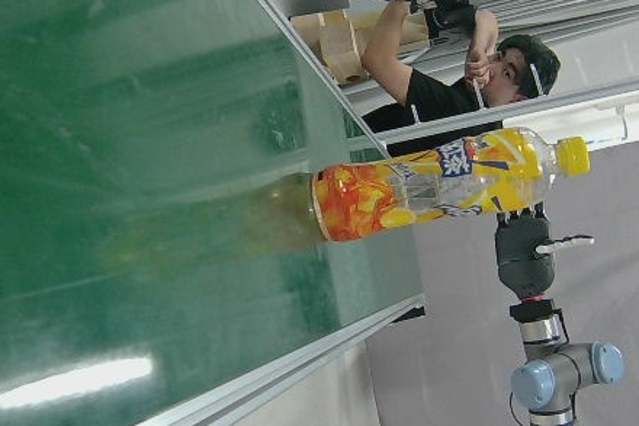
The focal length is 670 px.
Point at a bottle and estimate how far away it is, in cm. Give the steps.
Position in the image: (501, 170)
Endpoints: (444, 144), (457, 216)
Size in the image = √((457 − 444)² + (216 − 144)²) = 73 px
Physical size ≈ 6.2 cm
Depth = focal length × physical size ÷ size in the image = 670 × 6.2 ÷ 73 = 56.9 cm
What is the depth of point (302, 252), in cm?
48.3
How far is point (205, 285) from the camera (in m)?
0.297
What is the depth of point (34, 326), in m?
0.179
